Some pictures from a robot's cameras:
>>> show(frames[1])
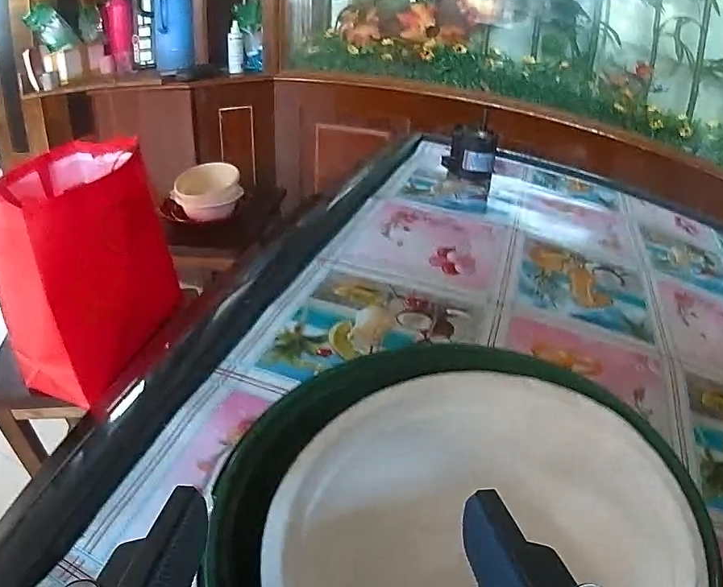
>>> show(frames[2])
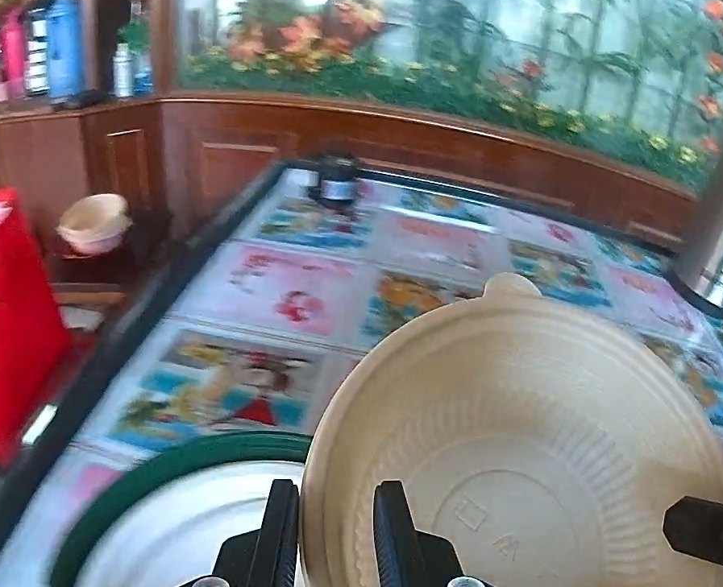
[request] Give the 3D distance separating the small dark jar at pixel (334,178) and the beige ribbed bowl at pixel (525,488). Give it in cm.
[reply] About 49.5 cm.
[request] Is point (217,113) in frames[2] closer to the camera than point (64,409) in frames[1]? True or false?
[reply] False.
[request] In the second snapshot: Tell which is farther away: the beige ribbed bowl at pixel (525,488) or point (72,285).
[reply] Point (72,285).
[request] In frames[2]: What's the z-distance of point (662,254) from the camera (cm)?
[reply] About 68.3 cm.
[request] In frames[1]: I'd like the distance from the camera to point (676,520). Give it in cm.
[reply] About 13.4 cm.
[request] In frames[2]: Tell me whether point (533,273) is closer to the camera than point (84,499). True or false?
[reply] False.
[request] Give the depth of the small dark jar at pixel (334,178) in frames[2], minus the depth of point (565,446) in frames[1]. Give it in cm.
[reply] 42.5 cm.
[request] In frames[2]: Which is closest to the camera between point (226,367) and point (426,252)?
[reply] Point (226,367).
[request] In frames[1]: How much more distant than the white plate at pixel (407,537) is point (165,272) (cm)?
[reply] About 52.4 cm.
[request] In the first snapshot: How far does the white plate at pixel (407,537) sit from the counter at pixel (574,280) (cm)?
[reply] About 32.5 cm.
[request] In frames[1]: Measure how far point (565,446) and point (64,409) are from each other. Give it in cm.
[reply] About 65.1 cm.
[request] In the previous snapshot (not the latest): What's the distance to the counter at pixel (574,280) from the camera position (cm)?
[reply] About 41.1 cm.
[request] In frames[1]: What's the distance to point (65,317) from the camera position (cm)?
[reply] About 50.7 cm.
